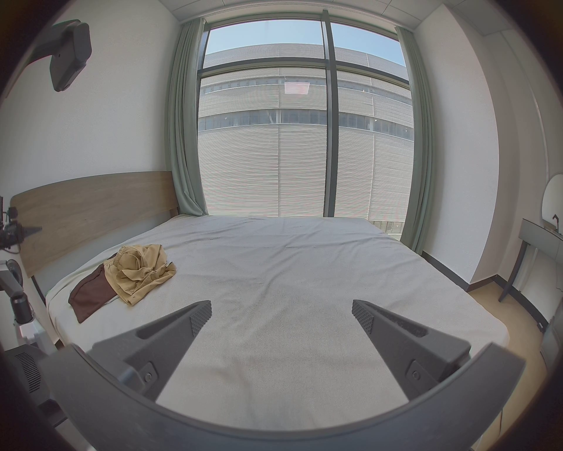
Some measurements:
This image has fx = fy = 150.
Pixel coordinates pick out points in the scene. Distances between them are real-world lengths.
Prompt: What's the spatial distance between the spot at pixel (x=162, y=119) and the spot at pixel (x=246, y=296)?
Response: About 1.871 m.

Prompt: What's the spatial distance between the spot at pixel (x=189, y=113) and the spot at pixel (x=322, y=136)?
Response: About 1.339 m.

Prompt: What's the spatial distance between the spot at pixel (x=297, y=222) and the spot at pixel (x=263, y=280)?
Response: About 0.773 m.

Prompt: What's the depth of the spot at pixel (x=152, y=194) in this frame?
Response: About 1.103 m.

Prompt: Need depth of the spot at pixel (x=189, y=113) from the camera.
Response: About 1.132 m.

